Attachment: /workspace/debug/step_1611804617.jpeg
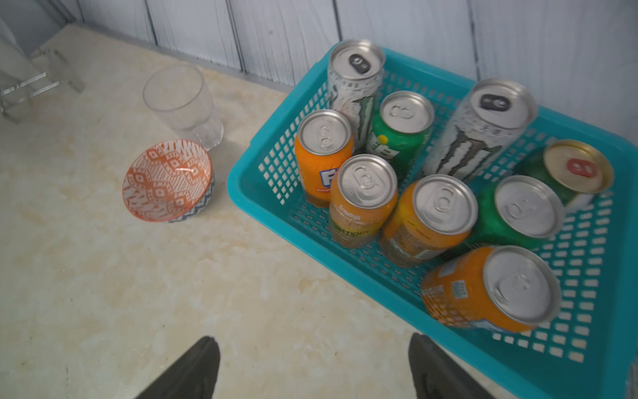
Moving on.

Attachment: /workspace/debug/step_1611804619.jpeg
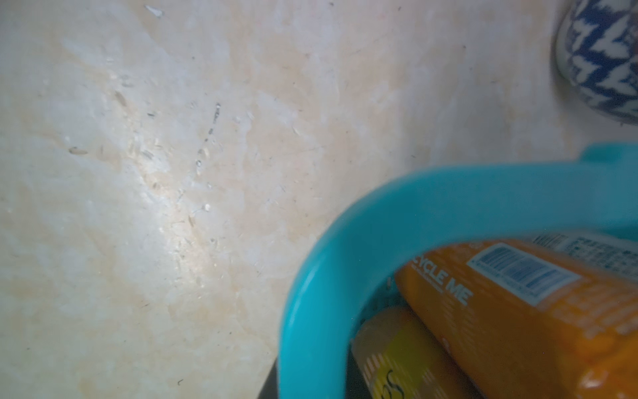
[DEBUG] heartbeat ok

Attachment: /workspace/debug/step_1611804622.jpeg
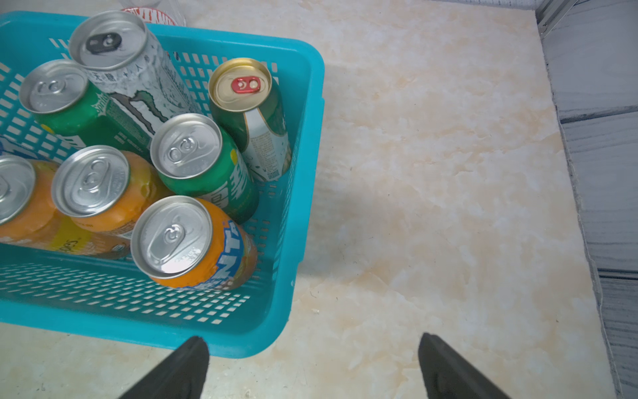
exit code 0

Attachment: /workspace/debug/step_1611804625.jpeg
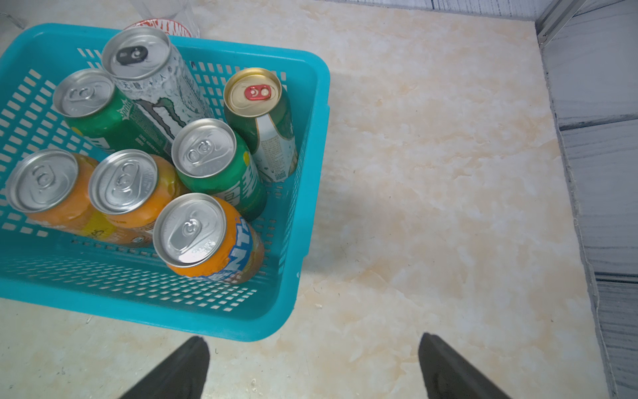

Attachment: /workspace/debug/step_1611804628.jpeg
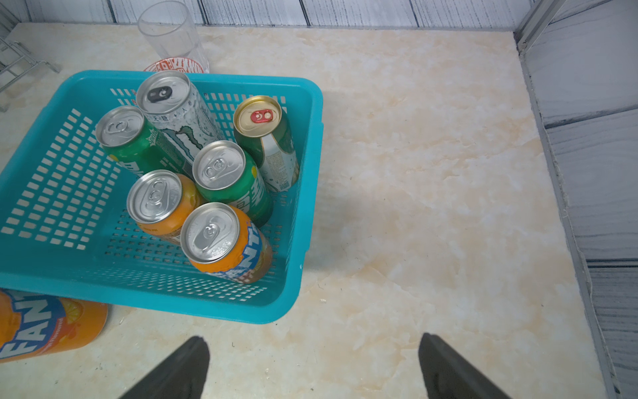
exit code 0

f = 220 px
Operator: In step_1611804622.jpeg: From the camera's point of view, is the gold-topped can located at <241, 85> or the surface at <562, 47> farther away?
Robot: surface at <562, 47>
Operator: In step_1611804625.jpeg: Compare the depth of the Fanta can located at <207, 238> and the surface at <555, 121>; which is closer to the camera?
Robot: Fanta can located at <207, 238>
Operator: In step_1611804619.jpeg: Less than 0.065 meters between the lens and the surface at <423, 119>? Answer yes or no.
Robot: No.
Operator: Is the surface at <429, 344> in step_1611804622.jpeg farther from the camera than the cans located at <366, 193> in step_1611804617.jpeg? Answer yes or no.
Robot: No.
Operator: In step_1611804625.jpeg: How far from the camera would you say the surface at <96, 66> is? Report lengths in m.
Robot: 0.266
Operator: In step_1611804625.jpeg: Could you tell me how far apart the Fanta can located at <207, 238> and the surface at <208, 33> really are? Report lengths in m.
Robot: 0.392
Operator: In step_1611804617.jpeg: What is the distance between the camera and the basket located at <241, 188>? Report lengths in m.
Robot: 0.234
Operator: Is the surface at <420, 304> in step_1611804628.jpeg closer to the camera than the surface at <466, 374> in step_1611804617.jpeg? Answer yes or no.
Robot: No.
